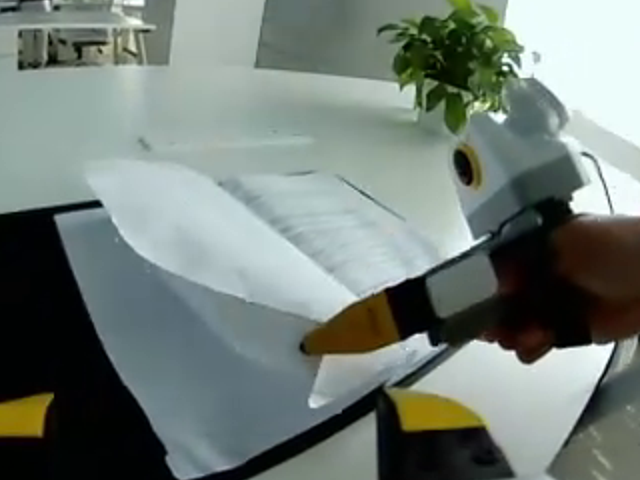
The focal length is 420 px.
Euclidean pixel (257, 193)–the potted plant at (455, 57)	664 millimeters
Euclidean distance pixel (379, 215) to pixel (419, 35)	657 millimeters
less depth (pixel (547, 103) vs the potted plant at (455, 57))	Pixel (547, 103)
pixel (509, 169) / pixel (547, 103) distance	47 millimeters
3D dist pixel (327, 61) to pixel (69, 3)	2939 millimeters
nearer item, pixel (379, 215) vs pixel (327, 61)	Pixel (379, 215)
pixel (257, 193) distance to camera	458 millimeters
